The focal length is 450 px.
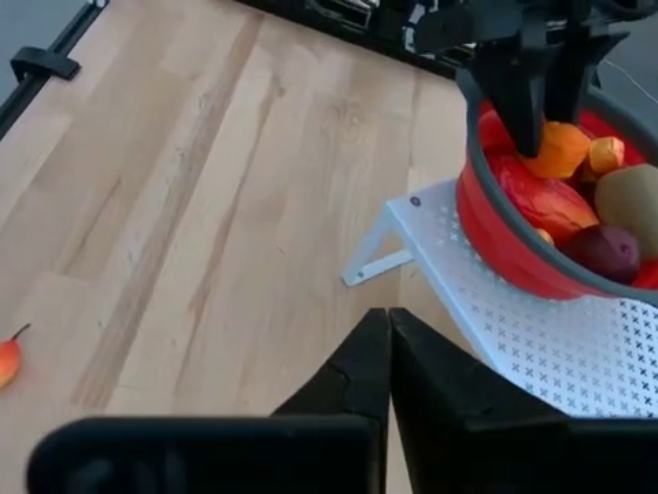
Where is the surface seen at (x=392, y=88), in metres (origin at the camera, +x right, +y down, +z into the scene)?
(0.093, -0.229, 0.636)

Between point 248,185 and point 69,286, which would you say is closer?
point 69,286

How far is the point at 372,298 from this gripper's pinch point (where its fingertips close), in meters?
0.35

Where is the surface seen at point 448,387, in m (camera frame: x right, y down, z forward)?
(0.018, 0.021, 0.065)

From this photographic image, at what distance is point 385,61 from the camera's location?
26.17 inches

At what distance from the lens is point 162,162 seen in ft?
1.54

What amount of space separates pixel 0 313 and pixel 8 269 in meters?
0.04

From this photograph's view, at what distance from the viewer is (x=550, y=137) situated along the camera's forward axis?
1.034ft

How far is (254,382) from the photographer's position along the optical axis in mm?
385

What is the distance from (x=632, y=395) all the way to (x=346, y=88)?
1.580 ft

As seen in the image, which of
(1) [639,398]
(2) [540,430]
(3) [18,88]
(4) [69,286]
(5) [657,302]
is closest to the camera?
(2) [540,430]

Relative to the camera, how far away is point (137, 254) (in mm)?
413

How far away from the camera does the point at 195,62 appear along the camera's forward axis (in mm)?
553

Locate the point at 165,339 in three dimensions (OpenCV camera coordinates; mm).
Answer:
(-141, 80, 383)

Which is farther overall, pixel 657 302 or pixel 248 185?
pixel 248 185

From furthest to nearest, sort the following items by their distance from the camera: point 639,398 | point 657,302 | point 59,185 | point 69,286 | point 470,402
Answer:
point 59,185 → point 69,286 → point 639,398 → point 657,302 → point 470,402

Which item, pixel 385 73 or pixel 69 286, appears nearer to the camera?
pixel 69 286

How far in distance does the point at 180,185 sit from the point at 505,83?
324 mm

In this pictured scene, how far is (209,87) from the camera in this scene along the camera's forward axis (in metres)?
0.54

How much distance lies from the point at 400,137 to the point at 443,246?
0.29m

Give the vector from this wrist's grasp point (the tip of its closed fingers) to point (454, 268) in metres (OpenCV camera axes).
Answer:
(0.081, -0.003, 0.222)

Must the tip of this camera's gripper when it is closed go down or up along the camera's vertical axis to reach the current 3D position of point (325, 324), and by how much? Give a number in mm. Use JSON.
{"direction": "down", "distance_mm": 56}

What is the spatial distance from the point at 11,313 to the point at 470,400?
40.8 cm

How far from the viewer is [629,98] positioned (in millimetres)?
2592

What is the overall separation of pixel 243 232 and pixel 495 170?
9.94 inches

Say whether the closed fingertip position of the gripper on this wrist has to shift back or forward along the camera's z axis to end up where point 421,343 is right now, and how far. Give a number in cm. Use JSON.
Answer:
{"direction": "back", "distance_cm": 2.6}

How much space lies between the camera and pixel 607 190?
0.31m
